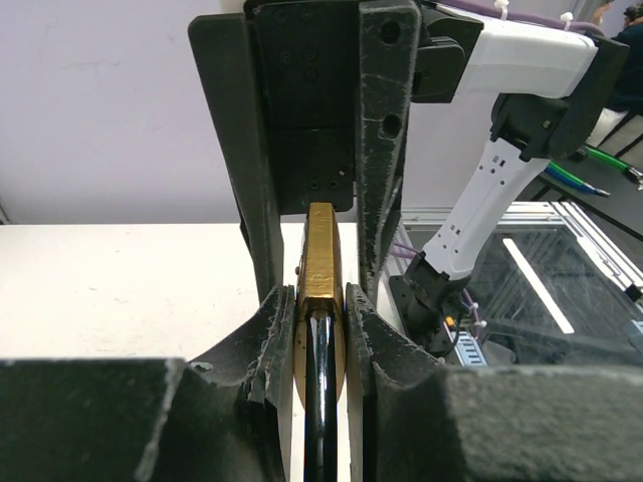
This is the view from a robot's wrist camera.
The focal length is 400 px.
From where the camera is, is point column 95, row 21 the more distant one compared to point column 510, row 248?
no
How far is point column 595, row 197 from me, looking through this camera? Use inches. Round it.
around 42 inches
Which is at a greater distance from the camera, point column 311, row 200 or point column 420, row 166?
point column 420, row 166
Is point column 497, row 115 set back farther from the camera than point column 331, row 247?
yes
